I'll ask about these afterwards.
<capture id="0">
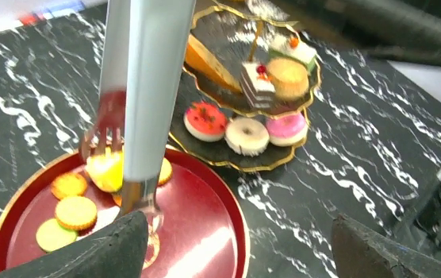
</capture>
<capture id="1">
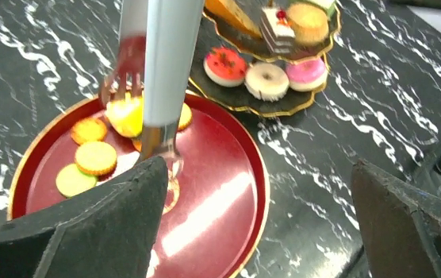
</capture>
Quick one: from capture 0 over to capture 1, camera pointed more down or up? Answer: Down.
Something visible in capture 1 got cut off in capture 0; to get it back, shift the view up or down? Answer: Down.
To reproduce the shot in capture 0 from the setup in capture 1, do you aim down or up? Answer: Up.
